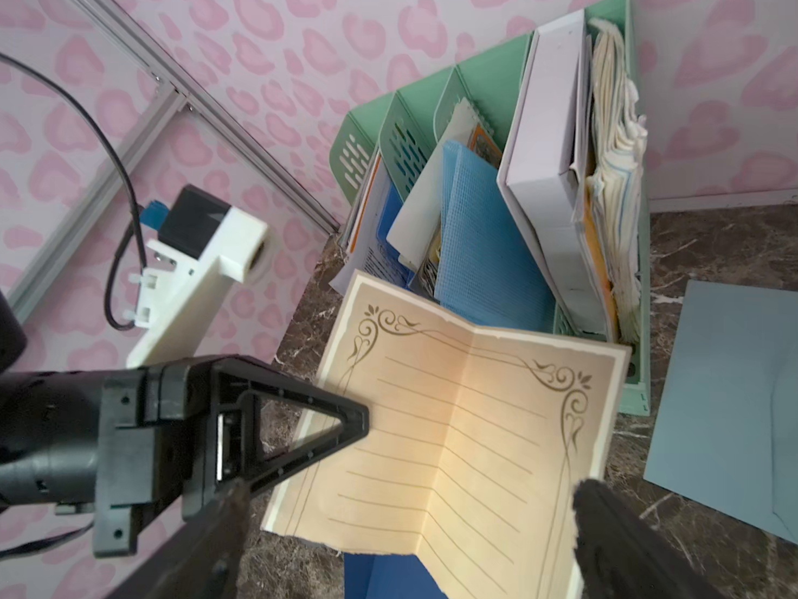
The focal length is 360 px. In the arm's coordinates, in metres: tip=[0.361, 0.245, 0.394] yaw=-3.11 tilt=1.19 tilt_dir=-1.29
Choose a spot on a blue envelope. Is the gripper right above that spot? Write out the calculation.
Blue envelope: pixel (791, 422)
Going straight down, the gripper lands at: (524, 540)
Error right in the picture: about 0.180 m
Error up in the picture: about 0.100 m
Picture right, in the arm's axes = (cos(yaw), sin(yaw)) = (cos(-3.11), sin(-3.11)) = (-1.000, -0.032)
Picture up, in the arm's axes = (-sin(yaw), cos(yaw)) = (0.032, -1.000)
Move = error right * picture right + error up * picture up = 0.180 * (-1.000, -0.032) + 0.100 * (0.032, -1.000) = (-0.177, -0.106) m
Goal = tip + move = (0.361, 0.245) + (-0.177, -0.106) = (0.184, 0.139) m
Distance to move = sqrt((-0.177)^2 + (-0.106)^2) = 0.206 m
Lined up (within 0.02 m)? 0.206 >= 0.02, so no
